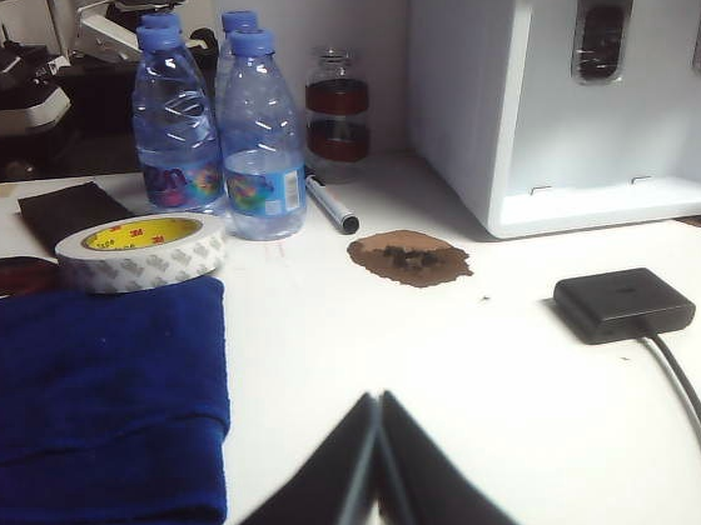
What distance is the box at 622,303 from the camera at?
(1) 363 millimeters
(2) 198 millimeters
1
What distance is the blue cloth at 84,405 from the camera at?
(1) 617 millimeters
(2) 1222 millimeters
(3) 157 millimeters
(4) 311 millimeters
4
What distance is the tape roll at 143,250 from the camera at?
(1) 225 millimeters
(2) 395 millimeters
2
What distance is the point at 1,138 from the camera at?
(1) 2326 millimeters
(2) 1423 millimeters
1
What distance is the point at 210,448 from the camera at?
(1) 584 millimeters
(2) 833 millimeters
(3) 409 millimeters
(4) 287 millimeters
4
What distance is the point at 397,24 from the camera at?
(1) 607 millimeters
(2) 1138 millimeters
1
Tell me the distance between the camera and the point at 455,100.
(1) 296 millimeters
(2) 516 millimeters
2
